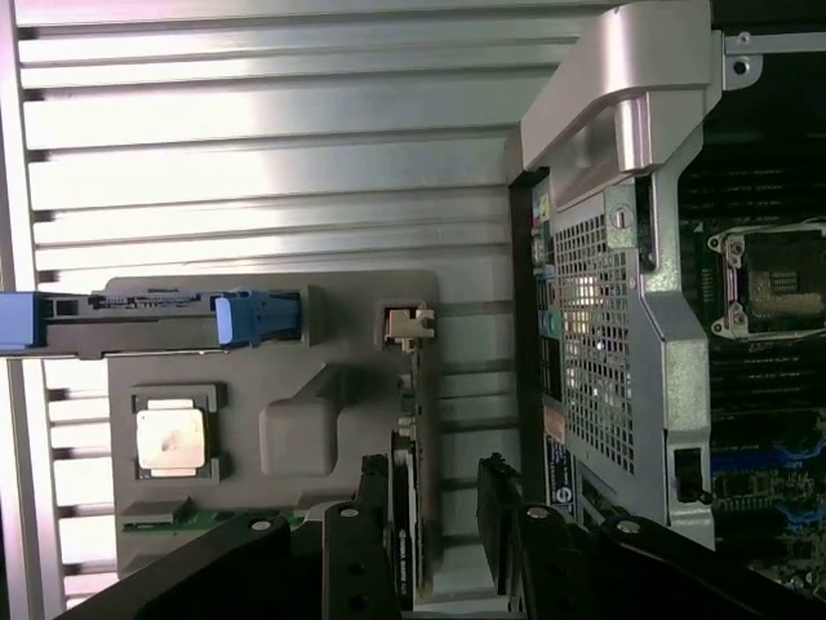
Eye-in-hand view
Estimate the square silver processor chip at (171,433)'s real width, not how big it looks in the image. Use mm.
44 millimeters, roughly.
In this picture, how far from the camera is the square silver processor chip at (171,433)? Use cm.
Approximately 32.0 centimeters.
